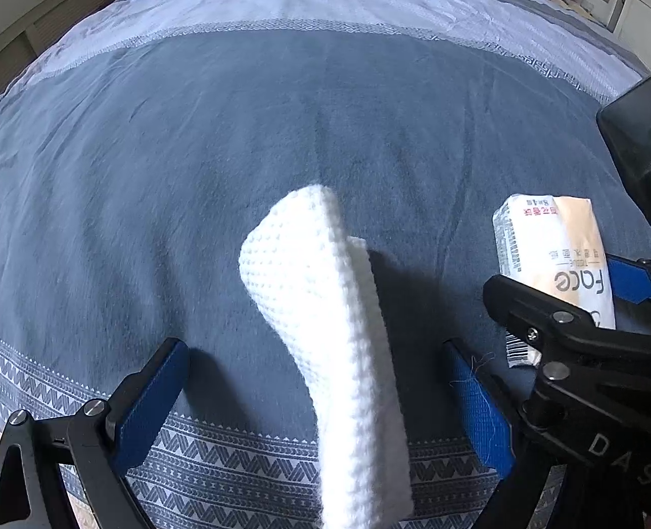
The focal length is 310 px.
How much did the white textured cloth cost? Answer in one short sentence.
I can't tell from the photo what the cloth cost.

Of the two, the blue bedspread at pixel (x=258, y=141) and point (x=227, y=508), which one is farther back?
blue bedspread at pixel (x=258, y=141)

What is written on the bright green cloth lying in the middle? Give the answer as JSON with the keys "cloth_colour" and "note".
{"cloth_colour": "white", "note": "The cloth in the middle is white, not bright green, and no writing can be seen on it."}

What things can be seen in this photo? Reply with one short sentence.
There is a white textured cloth, a white and peach packet, a grey-blue fabric cover with a patterned band, and black gripper parts with blue pads.

